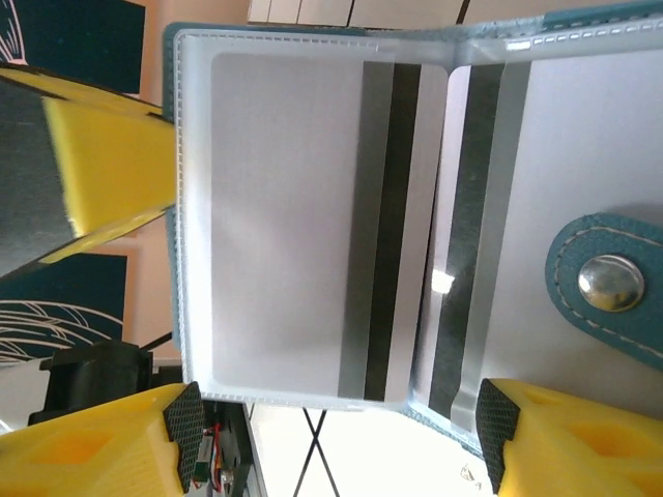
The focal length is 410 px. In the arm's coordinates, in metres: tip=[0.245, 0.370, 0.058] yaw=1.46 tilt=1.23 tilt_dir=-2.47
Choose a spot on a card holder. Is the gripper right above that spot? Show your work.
Card holder: at (281, 222)
Where the gripper would land: (458, 396)
Error right in the image: about -0.005 m
Error up in the image: about 0.044 m
Image right, in the arm's axes = (cos(yaw), sin(yaw)) = (cos(1.46), sin(1.46)) = (0.111, 0.994)
Image up, in the arm's axes = (-sin(yaw), cos(yaw)) = (-0.994, 0.111)
Move = error right * image right + error up * image up = -0.005 * (0.111, 0.994) + 0.044 * (-0.994, 0.111) = (-0.044, 0.000) m
New position = tip + move = (0.245, 0.370) + (-0.044, 0.000) = (0.201, 0.370) m
Length of the move = sqrt((-0.044)^2 + 0.000^2) = 0.044 m
Lined up (within 0.02 m)? 0.044 >= 0.02, so no
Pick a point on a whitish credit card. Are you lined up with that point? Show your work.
Whitish credit card: at (312, 207)
Where the gripper would land: (458, 396)
Error right in the image: about 0.001 m
Error up in the image: about 0.046 m
Image right, in the arm's axes = (cos(yaw), sin(yaw)) = (cos(1.46), sin(1.46)) = (0.111, 0.994)
Image up, in the arm's axes = (-sin(yaw), cos(yaw)) = (-0.994, 0.111)
Move = error right * image right + error up * image up = 0.001 * (0.111, 0.994) + 0.046 * (-0.994, 0.111) = (-0.046, 0.006) m
New position = tip + move = (0.245, 0.370) + (-0.046, 0.006) = (0.199, 0.376) m
Length of the move = sqrt((-0.046)^2 + 0.006^2) = 0.046 m
Lined up (within 0.02 m)? 0.046 >= 0.02, so no
